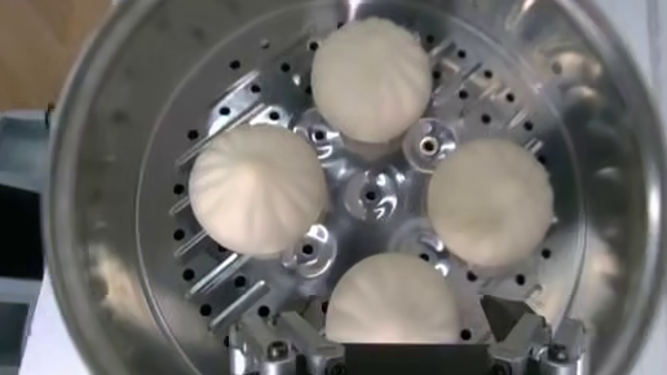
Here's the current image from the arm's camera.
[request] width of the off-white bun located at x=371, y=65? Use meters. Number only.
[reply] 0.071
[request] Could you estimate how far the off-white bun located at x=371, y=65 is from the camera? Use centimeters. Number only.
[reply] 23.7
